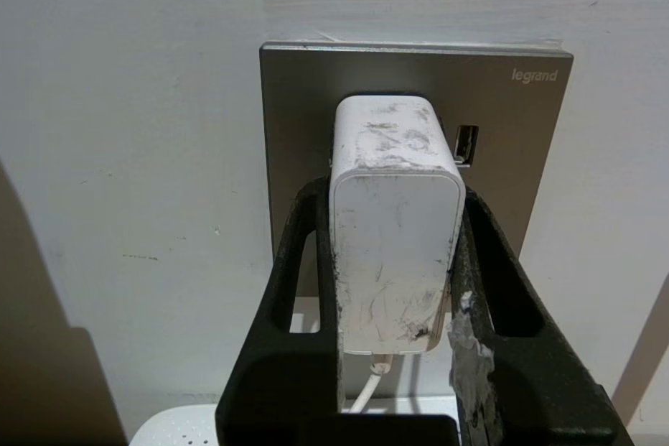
### Is the adapter at (x=396, y=237) over 0.6 inches wide?
(A) Yes
(B) No
(A) Yes

### To reach the adapter at (x=396, y=237), which vertical direction in the picture must the grey wall socket at (x=414, y=85) travel?
(A) down
(B) up
(A) down

